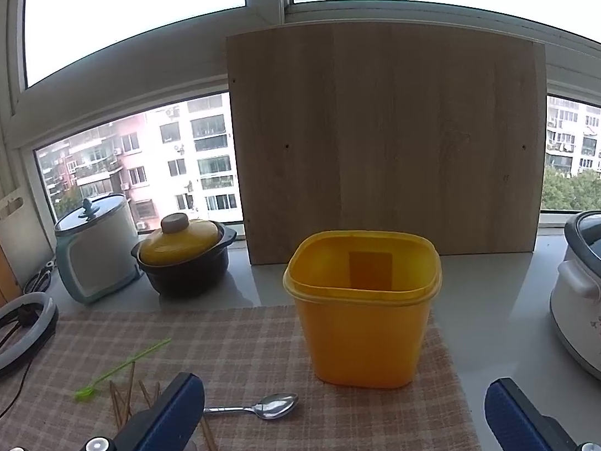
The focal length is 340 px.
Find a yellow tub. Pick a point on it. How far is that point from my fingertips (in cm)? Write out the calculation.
Where the fingertips would meet: at (345, 370), depth: about 12.9 cm
Yellow tub: at (363, 311), depth: about 29.1 cm
Forward = object depth - fingertip depth = 29.1 - 12.9 = 16.2 cm
Right of the fingertips: about 1.7 cm
Down from the fingertips: about -0.6 cm
Distance = sqrt(forward^2 + right^2 + down^2) = sqrt(16.2^2 + 1.7^2 + (-0.6)^2) = 16.3 cm
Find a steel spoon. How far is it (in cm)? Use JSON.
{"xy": [259, 408], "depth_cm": 33.6}
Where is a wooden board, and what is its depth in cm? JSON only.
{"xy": [388, 141], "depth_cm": 51.4}
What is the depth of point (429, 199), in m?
0.559
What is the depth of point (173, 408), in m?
0.084
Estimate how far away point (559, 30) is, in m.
0.463
